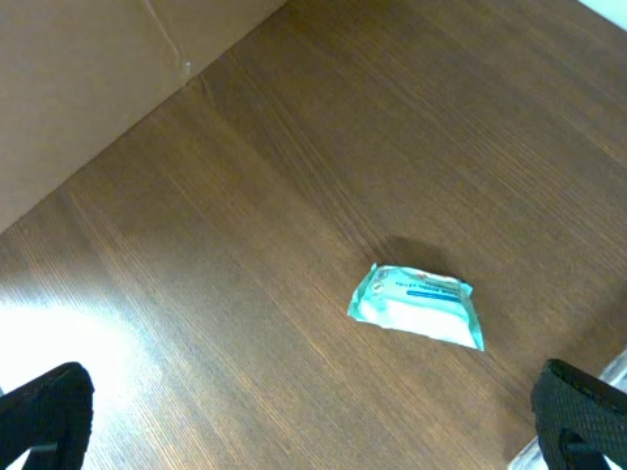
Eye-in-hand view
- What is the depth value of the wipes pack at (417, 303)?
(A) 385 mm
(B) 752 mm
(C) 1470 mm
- A
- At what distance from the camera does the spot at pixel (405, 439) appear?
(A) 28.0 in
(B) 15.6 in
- B
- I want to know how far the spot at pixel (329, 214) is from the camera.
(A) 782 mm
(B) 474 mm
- B
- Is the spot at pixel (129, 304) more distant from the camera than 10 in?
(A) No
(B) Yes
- B
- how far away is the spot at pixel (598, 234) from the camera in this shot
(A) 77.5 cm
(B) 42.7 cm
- B
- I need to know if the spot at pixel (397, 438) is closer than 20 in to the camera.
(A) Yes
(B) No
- A
